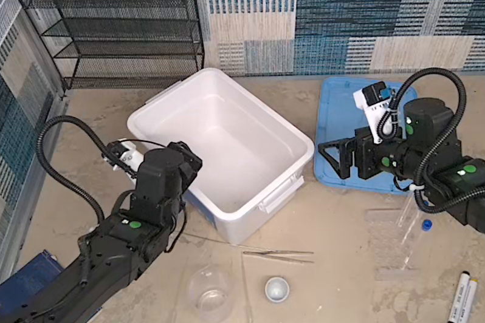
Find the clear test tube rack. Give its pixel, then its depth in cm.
(395, 254), 90.9 cm
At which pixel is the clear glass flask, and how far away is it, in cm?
(211, 292), 88.5 cm
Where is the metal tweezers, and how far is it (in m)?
(282, 254), 0.918 m
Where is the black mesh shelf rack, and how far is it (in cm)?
(89, 8), 110.6 cm
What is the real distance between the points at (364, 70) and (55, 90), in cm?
84.6
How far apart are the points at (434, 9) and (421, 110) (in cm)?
59.3
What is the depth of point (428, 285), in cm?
88.5
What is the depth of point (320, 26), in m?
1.168
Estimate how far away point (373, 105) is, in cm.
72.8
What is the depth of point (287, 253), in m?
0.918
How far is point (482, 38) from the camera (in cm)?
121.0
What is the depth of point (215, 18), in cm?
113.8
